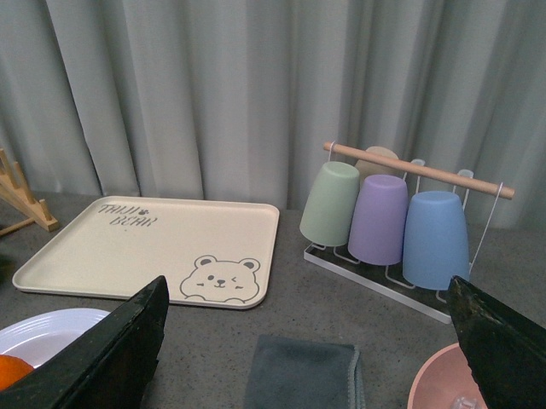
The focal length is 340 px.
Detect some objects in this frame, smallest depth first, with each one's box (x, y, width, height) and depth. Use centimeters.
dark gray cloth: [244, 335, 121, 74]; 36.6 cm
blue cup: [403, 191, 66, 100]; 39.4 cm
white plate: [0, 308, 109, 60]; 39.6 cm
purple cup: [348, 175, 61, 91]; 43.2 cm
green cup: [299, 161, 61, 85]; 47.5 cm
cup drying rack: [304, 142, 210, 182]; 48.7 cm
beige cup: [355, 147, 45, 38]; 49.8 cm
cream rectangular tray: [13, 196, 266, 113]; 56.0 cm
gray curtain: [0, 0, 546, 229]; 60.5 cm
wooden dish rack: [0, 148, 59, 89]; 62.5 cm

